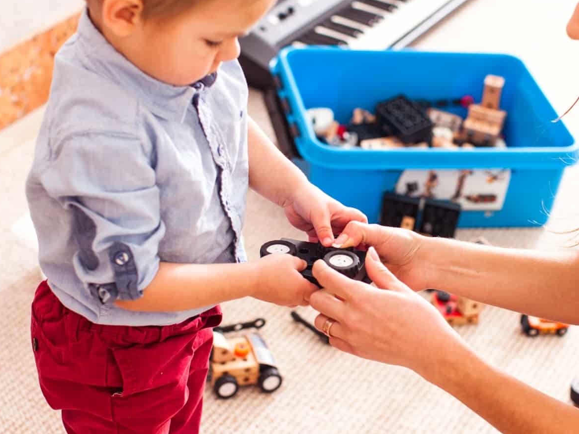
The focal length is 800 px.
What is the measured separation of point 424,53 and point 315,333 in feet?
2.32

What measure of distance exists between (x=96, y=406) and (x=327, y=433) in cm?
44

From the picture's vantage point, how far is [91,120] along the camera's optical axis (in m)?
0.71

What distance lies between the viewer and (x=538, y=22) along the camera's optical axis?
2.25 m

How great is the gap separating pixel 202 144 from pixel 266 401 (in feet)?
1.94

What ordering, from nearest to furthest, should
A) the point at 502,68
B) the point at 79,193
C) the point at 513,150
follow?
the point at 79,193, the point at 513,150, the point at 502,68

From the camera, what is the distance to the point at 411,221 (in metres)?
1.52

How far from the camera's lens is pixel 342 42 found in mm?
1840

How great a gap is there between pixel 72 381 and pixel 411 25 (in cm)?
135

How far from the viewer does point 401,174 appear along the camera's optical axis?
1.50 m

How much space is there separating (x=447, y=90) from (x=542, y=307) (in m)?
0.90

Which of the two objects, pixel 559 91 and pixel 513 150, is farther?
pixel 559 91

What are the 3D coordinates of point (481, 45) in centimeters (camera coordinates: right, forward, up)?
(52, 212, 47)

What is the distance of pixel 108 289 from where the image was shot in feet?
2.49

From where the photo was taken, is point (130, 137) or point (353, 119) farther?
point (353, 119)

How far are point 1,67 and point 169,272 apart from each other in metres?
1.08

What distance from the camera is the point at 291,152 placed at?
1.66 m

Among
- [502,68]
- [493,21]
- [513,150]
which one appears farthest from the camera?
[493,21]

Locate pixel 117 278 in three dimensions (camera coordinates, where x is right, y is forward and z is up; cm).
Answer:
(-16, 74, -6)

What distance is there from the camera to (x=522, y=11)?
229 cm

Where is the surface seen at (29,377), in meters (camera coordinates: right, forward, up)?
(-0.40, 1.28, -0.25)

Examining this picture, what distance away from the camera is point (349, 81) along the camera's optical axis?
1.76 m

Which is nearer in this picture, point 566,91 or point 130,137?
point 130,137
